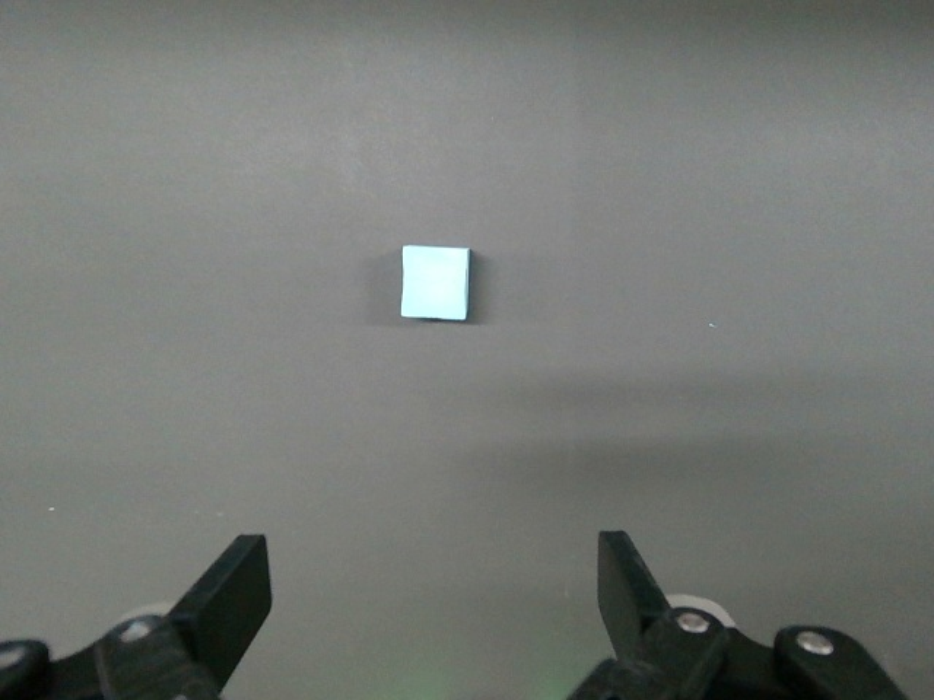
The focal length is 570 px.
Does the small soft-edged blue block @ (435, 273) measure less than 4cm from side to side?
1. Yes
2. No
2

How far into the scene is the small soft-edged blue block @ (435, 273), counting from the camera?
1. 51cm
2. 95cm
1

